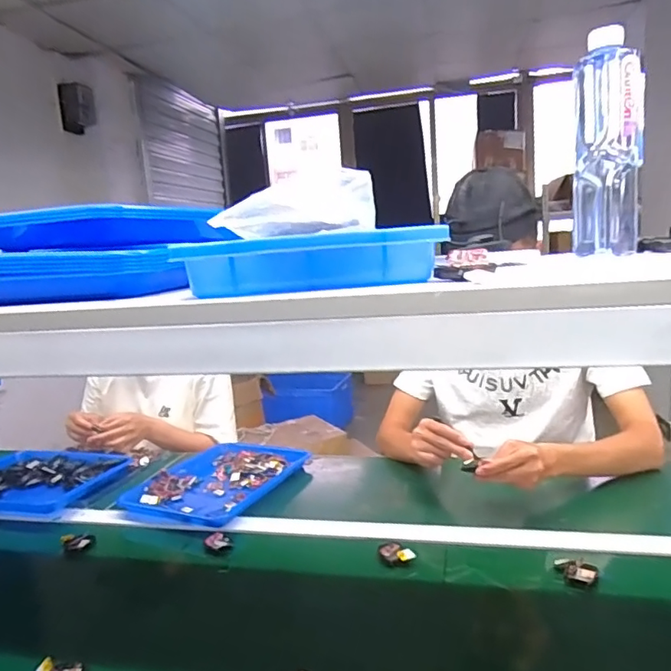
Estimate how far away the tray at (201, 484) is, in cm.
109.3
